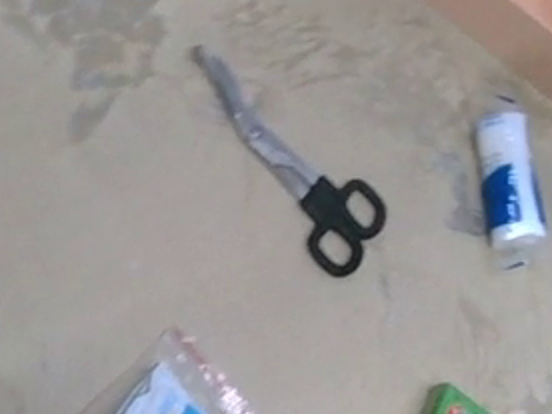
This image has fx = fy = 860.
In this image, the depth of the spot at (415, 339) is roughly 49.1 cm.
The spot at (245, 61) has a depth from the camera of 49.1 cm.
In the comparison between the spot at (83, 333) and the spot at (505, 299), the closer to the camera is the spot at (83, 333).
The depth of the spot at (369, 405) is 45.8 cm.
In camera coordinates, the spot at (61, 255) has a depth of 39.3 cm.
The distance between the lens and the spot at (271, 89) is 49.4 cm.
The spot at (369, 405) and the spot at (415, 339) are 5.3 cm apart.
